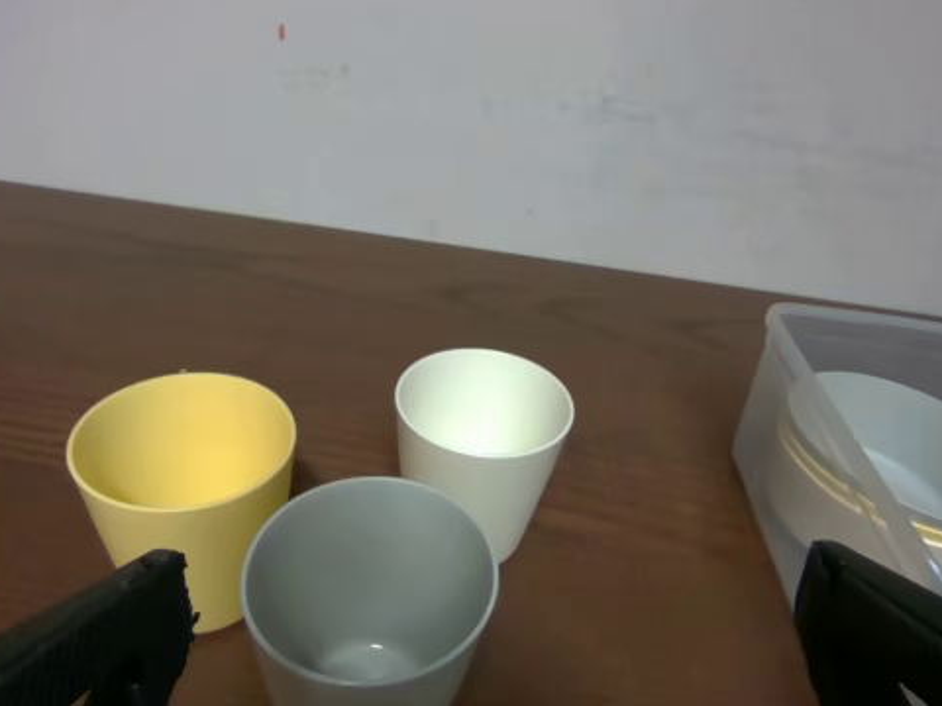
Query: A robot computes the horizontal offset from the yellow cup seen at x=183, y=444 to the grey cup seen at x=369, y=575 in image pixels, with x increasing rightward. Is that offset negative or positive?
1) negative
2) positive
Result: 2
Query: Approaching the yellow cup seen at x=183, y=444 to sweep it over to the grey cup seen at x=369, y=575: come at it from the right or left, in camera terms?
1) right
2) left
Result: 2
